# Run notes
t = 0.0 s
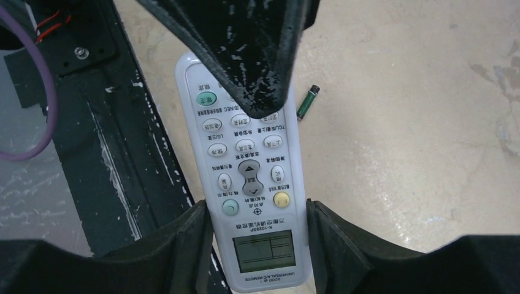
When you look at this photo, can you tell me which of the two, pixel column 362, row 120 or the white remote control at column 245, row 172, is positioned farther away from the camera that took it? pixel column 362, row 120
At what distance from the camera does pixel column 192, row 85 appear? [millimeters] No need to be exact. 110
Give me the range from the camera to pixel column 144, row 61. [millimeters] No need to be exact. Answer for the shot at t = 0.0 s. 307
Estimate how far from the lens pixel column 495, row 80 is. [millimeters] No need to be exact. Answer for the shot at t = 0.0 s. 318
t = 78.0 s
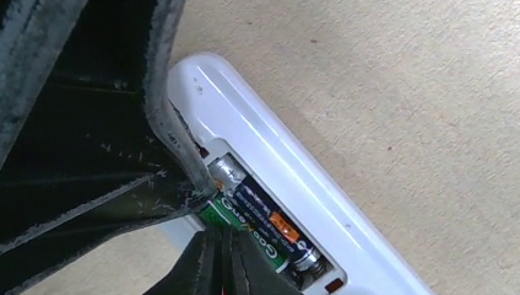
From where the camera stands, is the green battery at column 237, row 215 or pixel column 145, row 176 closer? pixel column 145, row 176
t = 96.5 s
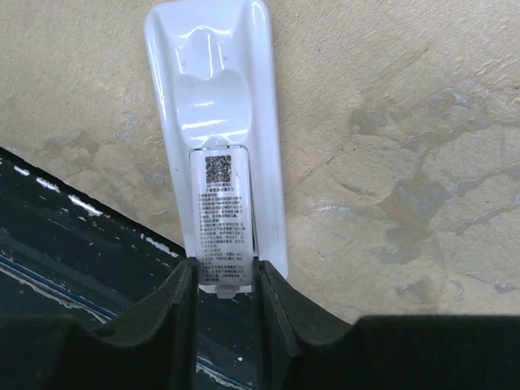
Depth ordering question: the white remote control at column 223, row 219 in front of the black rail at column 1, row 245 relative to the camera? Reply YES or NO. YES.
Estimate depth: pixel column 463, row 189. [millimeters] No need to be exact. 169
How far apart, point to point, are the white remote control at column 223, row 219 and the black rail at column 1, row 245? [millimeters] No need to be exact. 142
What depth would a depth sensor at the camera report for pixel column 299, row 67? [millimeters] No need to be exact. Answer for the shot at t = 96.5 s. 151
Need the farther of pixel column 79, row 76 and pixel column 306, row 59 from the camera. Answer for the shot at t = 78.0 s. pixel column 306, row 59
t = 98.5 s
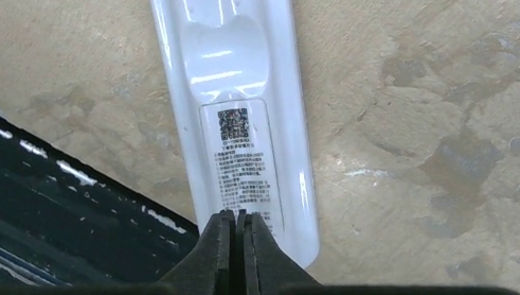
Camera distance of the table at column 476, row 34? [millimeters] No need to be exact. 168
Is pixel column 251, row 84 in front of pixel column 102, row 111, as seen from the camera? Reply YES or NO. YES.
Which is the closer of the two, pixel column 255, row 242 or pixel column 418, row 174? pixel column 255, row 242
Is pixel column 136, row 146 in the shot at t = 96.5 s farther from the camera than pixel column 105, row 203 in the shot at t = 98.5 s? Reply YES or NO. NO.
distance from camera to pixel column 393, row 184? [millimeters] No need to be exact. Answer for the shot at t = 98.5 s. 192
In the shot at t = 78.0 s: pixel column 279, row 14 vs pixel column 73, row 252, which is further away pixel column 279, row 14
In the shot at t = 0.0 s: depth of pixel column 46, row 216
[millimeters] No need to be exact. 274
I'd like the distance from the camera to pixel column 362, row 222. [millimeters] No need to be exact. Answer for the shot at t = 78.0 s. 157
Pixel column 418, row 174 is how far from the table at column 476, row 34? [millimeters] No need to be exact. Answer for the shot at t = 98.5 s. 58
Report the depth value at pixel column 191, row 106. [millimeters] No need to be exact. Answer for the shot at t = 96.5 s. 140
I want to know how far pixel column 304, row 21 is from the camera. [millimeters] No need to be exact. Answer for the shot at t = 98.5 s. 171
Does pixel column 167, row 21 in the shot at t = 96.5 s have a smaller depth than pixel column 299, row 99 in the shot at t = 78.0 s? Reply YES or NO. YES.
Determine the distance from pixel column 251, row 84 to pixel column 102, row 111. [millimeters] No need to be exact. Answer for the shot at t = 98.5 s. 70
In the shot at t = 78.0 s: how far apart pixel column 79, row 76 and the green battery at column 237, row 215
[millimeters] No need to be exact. 94
